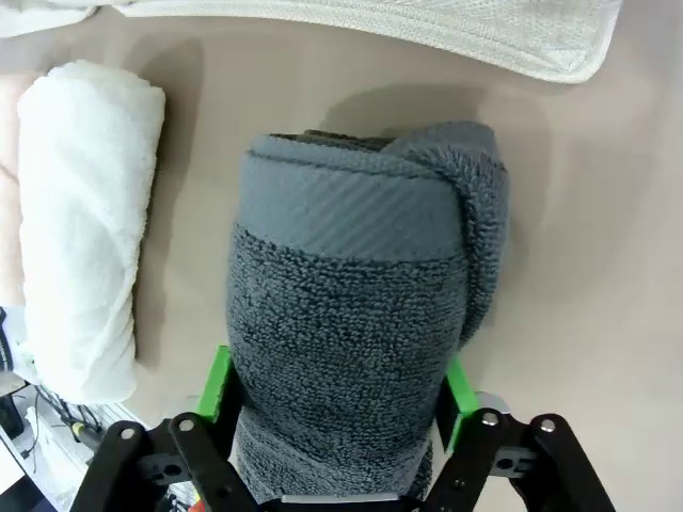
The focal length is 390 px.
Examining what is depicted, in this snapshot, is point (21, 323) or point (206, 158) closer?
point (206, 158)

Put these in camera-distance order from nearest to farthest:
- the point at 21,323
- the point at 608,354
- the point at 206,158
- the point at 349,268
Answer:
the point at 349,268 → the point at 608,354 → the point at 206,158 → the point at 21,323

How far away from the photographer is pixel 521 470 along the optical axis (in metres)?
0.090

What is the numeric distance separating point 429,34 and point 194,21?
5.23 inches

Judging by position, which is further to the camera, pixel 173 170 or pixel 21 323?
pixel 21 323

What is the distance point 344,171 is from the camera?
0.086 metres

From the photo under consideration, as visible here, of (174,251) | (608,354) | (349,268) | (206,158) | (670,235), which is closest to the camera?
(349,268)

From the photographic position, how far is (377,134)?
0.157 m

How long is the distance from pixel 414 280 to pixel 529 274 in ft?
0.265

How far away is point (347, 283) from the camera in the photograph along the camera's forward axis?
93mm

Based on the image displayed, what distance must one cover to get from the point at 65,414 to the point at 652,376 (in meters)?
0.987

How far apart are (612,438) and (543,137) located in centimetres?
15.1

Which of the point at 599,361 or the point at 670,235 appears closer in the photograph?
the point at 670,235

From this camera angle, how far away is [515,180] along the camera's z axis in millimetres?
141

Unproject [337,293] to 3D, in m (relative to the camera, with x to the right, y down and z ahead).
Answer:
(-0.001, 0.007, 0.094)

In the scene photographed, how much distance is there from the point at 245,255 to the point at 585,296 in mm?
135

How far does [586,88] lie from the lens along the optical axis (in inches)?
4.69

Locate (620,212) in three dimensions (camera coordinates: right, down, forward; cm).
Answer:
(11.2, -2.1, 12.7)

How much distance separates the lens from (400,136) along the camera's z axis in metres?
0.153

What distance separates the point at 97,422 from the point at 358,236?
0.824 metres

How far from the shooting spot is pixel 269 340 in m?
0.103

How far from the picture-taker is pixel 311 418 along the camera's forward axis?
0.106 meters

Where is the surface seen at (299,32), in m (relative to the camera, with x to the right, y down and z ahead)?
(-0.020, -0.107, 0.156)
